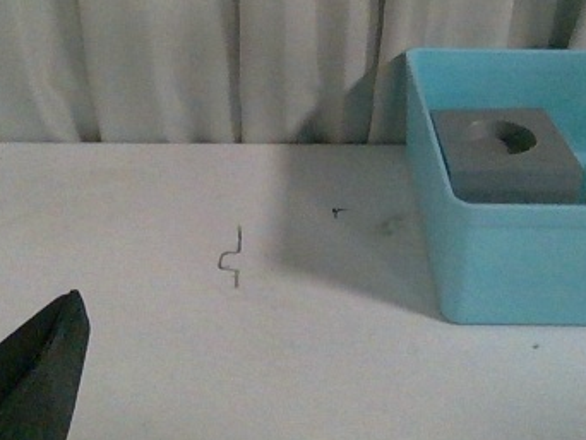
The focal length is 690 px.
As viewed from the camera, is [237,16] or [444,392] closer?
[444,392]

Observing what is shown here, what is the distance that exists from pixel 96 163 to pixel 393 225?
0.275 m

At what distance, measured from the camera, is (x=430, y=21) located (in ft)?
1.852

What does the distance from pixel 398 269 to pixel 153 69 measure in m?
0.278

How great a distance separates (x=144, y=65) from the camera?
0.597 metres

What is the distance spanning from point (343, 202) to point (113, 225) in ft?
0.620

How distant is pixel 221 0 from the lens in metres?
0.565

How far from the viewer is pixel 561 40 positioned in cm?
59.9

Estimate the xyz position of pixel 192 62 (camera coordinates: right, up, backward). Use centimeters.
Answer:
(-8.9, 14.1, -60.1)

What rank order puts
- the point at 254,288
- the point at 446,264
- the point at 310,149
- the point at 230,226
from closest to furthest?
the point at 446,264 → the point at 254,288 → the point at 230,226 → the point at 310,149

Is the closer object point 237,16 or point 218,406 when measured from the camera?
point 218,406

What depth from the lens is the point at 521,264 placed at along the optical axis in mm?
430

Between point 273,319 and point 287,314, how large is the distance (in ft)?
0.033

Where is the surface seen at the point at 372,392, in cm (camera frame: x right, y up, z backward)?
(4.8, -10.4, -42.5)

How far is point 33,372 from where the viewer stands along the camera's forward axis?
84mm

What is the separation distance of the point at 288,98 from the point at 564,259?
29.2cm

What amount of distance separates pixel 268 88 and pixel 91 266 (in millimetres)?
222

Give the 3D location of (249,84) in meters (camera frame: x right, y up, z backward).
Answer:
(-0.039, 0.122, -0.608)

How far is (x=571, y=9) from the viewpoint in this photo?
58.1 centimetres

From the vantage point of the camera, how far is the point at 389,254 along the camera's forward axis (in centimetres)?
52.6

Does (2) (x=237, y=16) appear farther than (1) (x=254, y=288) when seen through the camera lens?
Yes

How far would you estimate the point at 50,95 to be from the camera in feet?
2.032

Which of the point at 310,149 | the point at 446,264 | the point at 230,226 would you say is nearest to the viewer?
the point at 446,264
